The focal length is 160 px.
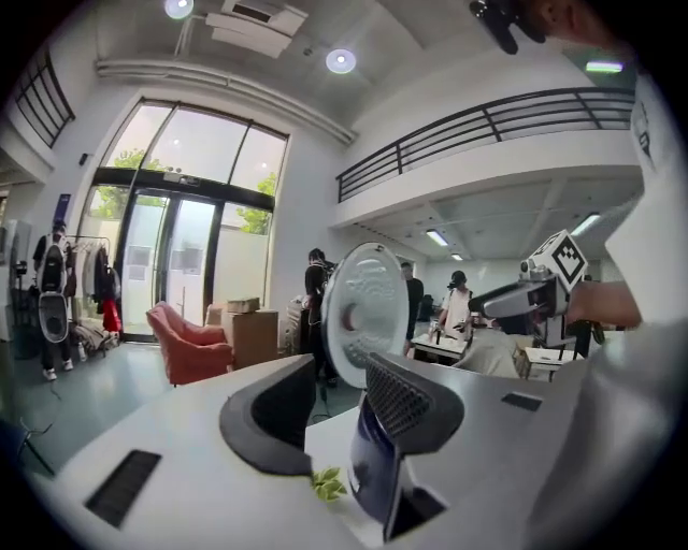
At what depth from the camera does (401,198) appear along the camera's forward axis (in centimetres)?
211.0

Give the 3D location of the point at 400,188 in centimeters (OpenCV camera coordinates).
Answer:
(89.5, -126.2, 211.9)

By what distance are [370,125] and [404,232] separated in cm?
274.8

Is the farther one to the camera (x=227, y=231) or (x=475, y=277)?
(x=475, y=277)

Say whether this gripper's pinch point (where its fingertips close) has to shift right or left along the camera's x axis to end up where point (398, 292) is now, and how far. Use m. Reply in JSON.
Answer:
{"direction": "right", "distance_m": 0.134}

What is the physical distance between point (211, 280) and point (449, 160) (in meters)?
3.795

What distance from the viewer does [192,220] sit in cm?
198.7

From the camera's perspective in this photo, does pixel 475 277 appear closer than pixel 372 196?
No

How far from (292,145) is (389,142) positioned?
1.967m

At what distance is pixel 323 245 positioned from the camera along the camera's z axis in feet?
10.699

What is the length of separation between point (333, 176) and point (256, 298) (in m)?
3.233

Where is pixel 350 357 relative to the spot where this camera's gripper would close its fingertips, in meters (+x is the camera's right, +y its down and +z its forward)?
(0.011, 0.081, 0.136)

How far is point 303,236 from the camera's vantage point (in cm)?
299.6

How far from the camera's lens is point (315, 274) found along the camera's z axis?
1.779m

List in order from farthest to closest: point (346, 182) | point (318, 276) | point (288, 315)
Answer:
point (346, 182) → point (288, 315) → point (318, 276)

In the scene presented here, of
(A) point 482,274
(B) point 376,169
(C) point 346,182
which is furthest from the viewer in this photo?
(A) point 482,274

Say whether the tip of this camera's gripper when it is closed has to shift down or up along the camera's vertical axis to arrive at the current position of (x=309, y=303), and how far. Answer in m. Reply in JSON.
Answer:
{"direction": "down", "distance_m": 0.269}

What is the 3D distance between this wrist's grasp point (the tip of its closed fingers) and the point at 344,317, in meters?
0.130

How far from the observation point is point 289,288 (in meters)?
2.807

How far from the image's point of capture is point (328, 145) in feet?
10.969

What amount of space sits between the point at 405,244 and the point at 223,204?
5.145m

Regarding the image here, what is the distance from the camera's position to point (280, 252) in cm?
272.2

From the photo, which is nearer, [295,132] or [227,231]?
[227,231]

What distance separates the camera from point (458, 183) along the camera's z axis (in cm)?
150.0

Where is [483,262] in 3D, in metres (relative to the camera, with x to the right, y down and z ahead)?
(4.986, -0.420, 4.514)

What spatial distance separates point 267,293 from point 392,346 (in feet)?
8.820

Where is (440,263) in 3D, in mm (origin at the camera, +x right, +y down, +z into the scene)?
(3946, -432, 5718)
